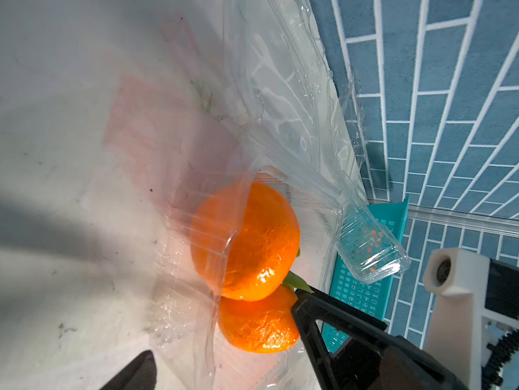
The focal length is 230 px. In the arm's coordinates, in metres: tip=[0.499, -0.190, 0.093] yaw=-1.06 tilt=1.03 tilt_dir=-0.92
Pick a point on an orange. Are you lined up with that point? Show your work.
Orange: at (256, 325)
Spot straight below the gripper: (155, 288)
Gap right in the picture ≈ 0.027 m
Gap up in the picture ≈ -0.023 m
Picture right, in the arm's axes = (cos(yaw), sin(yaw)) = (cos(-1.06), sin(-1.06)) = (0.489, -0.872)
Picture up, in the arm's axes = (-sin(yaw), cos(yaw)) = (0.872, 0.489)
Move = gap right · picture right + gap up · picture up = 0.027 · (0.489, -0.872) + (-0.023) · (0.872, 0.489) = (-0.007, -0.035) m
Target = tip + move = (0.499, -0.190) + (-0.007, -0.035) = (0.492, -0.225) m
Distance to move = √((-0.007)² + (-0.035)²) = 0.036 m
Lined up (within 0.02 m)? 0.036 ≥ 0.02, so no
